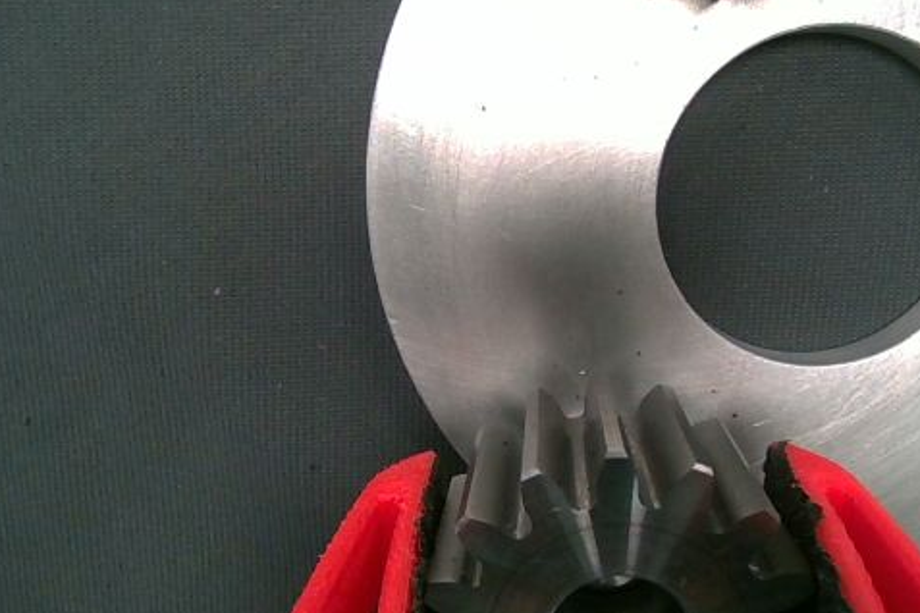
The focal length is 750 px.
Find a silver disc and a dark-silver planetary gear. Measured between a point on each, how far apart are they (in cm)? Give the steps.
Silver disc: pixel (539, 79), depth ≈ 10.6 cm
Dark-silver planetary gear: pixel (616, 561), depth ≈ 7.7 cm
Gap in the image plane ≈ 5.9 cm
Depth gap = 10.6 - 7.7 = 2.9 cm
Straight-line distance = √(gap in the image plane² + depth gap²) = √(5.9² + 2.9²) = 6.6 cm
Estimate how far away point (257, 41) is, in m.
0.111
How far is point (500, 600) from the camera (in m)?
0.078
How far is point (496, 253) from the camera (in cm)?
11.2
